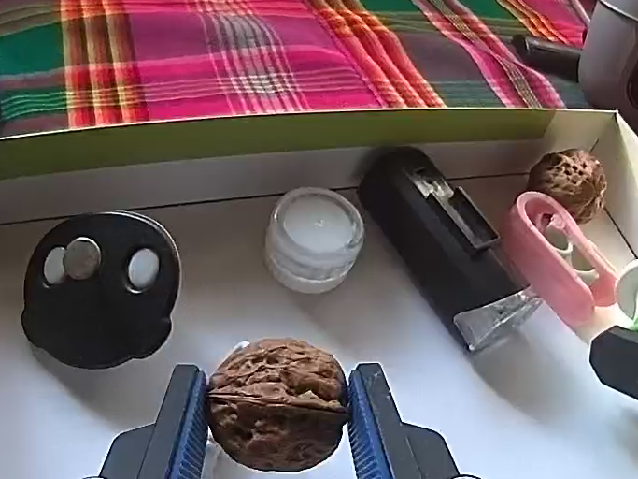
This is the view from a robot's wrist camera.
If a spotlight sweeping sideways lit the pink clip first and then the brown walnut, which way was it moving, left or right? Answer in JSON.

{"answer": "left"}

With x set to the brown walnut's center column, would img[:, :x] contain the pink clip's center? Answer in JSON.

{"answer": "no"}

